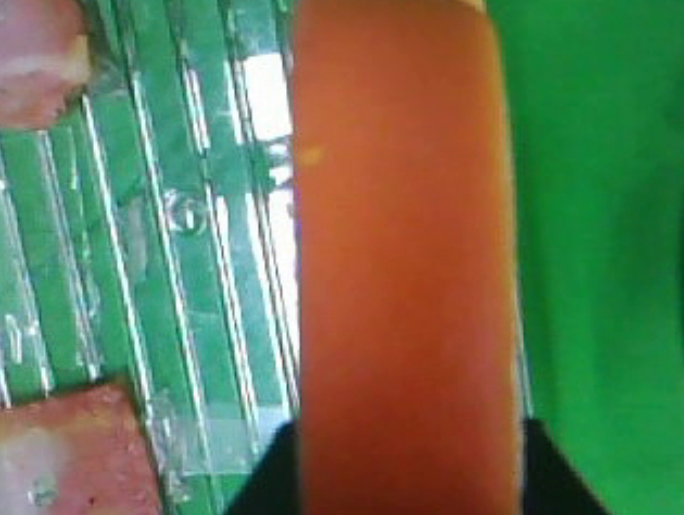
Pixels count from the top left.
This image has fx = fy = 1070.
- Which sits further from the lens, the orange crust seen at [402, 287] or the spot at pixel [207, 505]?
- the spot at pixel [207, 505]
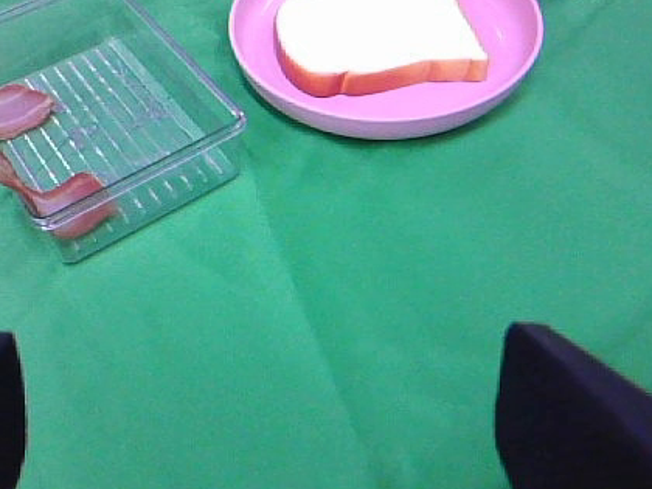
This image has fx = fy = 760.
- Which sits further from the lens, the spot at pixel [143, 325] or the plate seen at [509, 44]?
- the plate seen at [509, 44]
